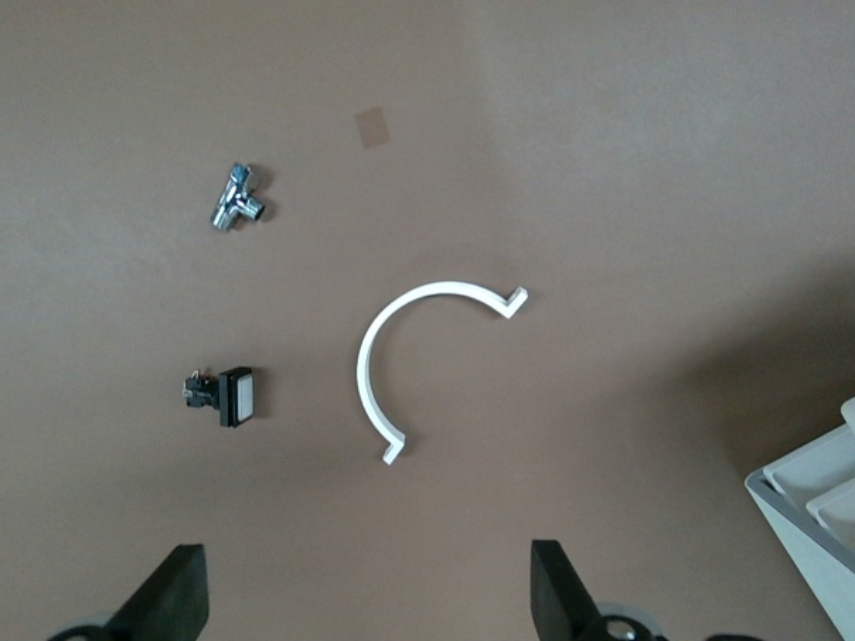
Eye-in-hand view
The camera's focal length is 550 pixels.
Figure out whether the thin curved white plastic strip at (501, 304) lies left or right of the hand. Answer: Right
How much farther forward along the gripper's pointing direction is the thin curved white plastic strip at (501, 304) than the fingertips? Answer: Around 31 centimetres
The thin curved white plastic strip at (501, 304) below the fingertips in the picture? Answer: No
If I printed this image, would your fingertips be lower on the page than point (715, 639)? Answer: No
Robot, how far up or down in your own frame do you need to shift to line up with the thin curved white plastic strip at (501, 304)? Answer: Up 7 centimetres
